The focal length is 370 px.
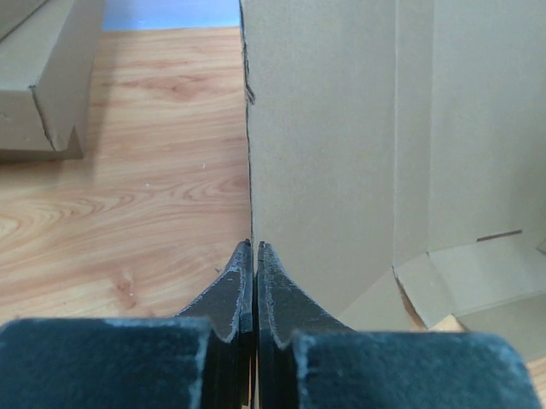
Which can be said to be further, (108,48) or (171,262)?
(108,48)

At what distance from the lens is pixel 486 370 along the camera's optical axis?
0.03 metres

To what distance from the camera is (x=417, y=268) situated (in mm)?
353

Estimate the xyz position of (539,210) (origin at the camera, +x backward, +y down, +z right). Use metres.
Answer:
(-0.384, 0.006, 0.273)

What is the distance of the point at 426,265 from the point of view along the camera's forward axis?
0.36 m

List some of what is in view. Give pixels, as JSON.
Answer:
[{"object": "panel", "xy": [335, 153]}]

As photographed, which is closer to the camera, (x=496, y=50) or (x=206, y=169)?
(x=496, y=50)

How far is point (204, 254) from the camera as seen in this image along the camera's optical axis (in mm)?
336

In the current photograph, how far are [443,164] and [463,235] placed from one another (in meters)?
0.08

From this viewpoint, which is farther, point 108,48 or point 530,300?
point 108,48

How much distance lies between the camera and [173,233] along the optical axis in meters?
0.34

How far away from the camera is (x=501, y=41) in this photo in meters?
0.32

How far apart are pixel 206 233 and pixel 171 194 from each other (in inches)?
2.28

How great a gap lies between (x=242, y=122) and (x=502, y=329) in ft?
1.14

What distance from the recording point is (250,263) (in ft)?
0.39

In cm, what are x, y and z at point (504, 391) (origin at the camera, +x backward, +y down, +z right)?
(-3.1, 1.5, 1.9)

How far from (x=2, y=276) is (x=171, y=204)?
0.15 m

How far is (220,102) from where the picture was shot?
473 mm
